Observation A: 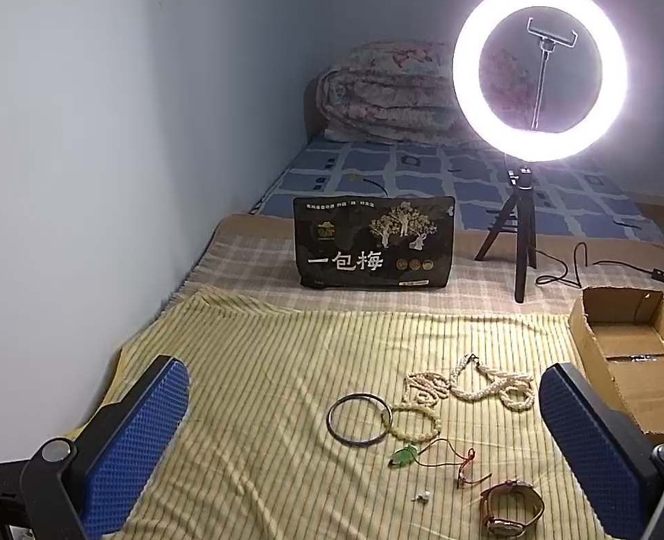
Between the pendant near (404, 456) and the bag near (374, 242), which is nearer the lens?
the pendant

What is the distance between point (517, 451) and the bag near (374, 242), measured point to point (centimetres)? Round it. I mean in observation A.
36 centimetres

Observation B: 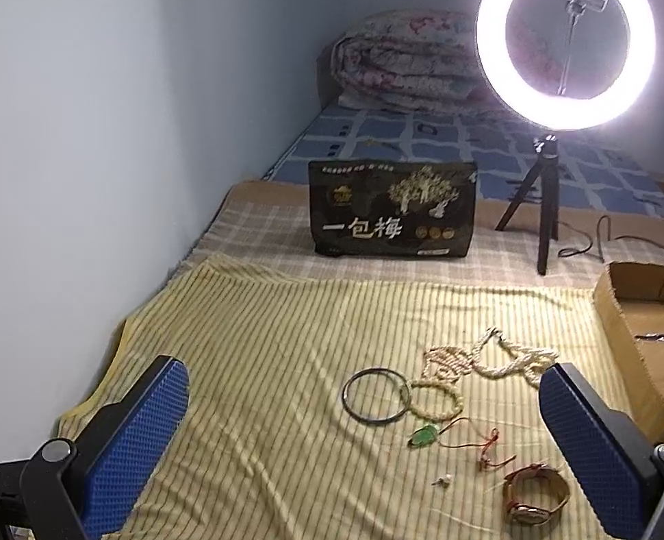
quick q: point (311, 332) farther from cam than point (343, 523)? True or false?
true

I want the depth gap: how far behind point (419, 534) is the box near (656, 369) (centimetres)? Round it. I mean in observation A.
12 centimetres

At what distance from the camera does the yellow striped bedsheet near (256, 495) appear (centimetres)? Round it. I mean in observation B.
34 centimetres

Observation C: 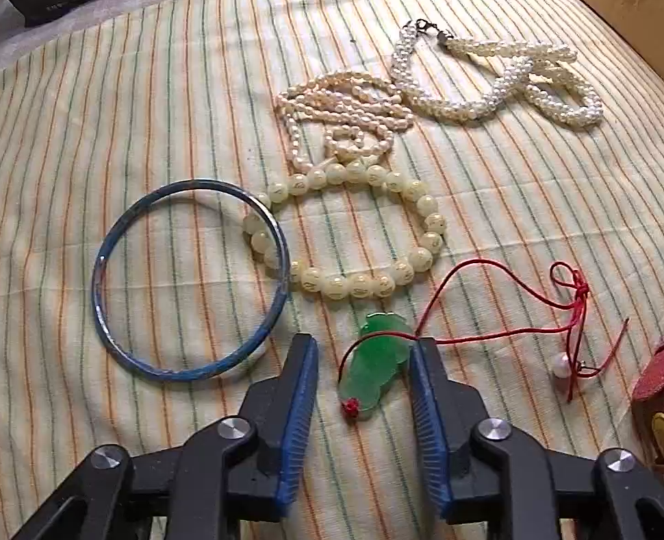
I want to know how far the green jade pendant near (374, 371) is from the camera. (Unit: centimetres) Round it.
12 centimetres

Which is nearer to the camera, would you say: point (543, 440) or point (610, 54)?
point (543, 440)

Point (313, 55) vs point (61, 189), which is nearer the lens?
point (61, 189)

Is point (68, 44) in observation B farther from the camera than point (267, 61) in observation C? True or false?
true

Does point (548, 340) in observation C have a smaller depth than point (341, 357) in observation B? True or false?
true

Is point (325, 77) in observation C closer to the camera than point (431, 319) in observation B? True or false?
true

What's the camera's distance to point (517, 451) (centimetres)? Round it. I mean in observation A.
40 centimetres

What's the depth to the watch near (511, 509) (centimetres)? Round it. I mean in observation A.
34 centimetres

